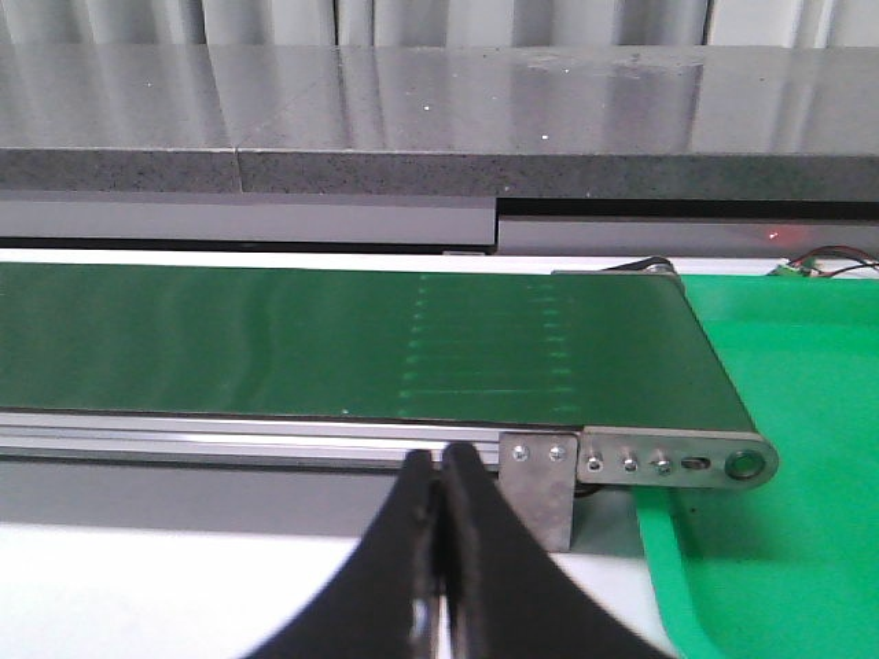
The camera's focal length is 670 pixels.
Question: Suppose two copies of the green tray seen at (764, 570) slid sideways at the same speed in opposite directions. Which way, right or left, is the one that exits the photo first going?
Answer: right

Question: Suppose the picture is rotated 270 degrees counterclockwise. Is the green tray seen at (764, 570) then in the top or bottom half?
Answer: bottom

